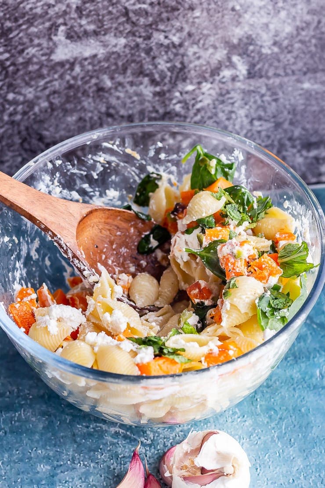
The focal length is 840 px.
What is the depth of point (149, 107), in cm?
75.5
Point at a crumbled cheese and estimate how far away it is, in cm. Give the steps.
Pixel: (58, 317)
Opposite edges: (35, 318), (84, 317)
Size in pixels = sqrt((84 - 35)^2 + (318 - 317)^2) = 49 px
True size: about 3.6 cm
Depth = focal length * true size / size in pixels = 840 * 3.6 / 49 = 61.7 cm
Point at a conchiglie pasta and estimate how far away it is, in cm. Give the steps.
Pixel: (241, 301)
Opposite edges: (225, 328), (254, 278)
Size in pixels = sqrt((254 - 225)^2 + (328 - 278)^2) = 58 px
True size: about 4.0 cm
Depth = focal length * true size / size in pixels = 840 * 4.0 / 58 = 57.9 cm
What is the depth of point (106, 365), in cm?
55.6
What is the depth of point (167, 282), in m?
0.674
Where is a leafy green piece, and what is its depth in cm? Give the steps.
Pixel: (160, 347)
Opposite edges: (128, 337), (190, 360)
Size in pixels = sqrt((190 - 128)^2 + (360 - 337)^2) = 66 px
True size: about 4.4 cm
Depth = focal length * true size / size in pixels = 840 * 4.4 / 66 = 56.0 cm
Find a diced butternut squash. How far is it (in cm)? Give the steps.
Pixel: (160, 367)
Opposite edges: (138, 368), (181, 365)
Size in pixels = sqrt((181 - 138)^2 + (368 - 365)^2) = 43 px
True size: about 2.8 cm
Depth = focal length * true size / size in pixels = 840 * 2.8 / 43 = 54.7 cm
